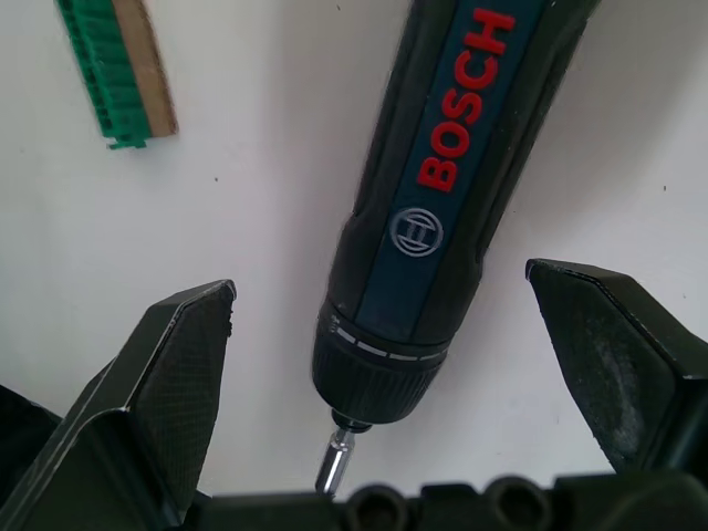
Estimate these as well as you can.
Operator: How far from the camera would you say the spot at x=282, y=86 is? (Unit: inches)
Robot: I'd estimate 4.9 inches.
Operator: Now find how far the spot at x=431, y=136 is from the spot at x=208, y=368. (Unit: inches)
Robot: It's about 2.5 inches.
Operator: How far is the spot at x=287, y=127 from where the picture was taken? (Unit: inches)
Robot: It's roughly 5.1 inches from the lens.
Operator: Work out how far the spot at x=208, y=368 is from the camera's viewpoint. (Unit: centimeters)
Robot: Approximately 8.6 centimeters.
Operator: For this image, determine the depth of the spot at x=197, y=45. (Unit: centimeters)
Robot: Maybe 12.9 centimeters.
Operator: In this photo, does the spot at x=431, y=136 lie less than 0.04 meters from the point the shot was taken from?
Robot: no
